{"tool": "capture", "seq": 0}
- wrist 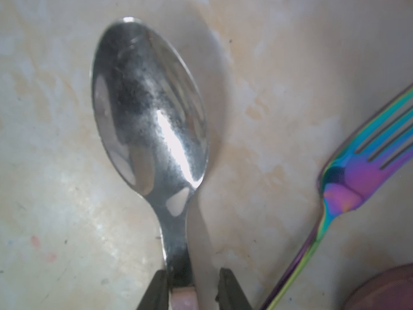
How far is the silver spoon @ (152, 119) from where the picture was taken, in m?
The silver spoon @ (152, 119) sits about 0.076m away.

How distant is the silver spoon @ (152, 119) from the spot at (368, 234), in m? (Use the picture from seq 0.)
Looks like 0.105m.

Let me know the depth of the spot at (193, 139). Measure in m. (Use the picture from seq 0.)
Maybe 0.078m.

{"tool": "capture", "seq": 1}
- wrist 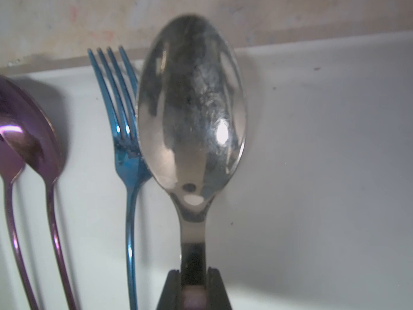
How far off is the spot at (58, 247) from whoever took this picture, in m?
0.117m from the camera.

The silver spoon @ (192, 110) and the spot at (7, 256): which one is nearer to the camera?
Should be the silver spoon @ (192, 110).

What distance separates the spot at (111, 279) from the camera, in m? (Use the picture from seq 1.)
I'd say 0.114m.

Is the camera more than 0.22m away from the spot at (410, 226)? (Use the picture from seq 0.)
no

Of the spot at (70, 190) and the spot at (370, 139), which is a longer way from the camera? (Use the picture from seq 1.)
The spot at (70, 190) is further.

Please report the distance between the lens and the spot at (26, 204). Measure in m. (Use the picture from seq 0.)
That's 0.092m.

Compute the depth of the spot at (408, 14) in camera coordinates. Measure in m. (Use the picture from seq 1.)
Approximately 0.069m.

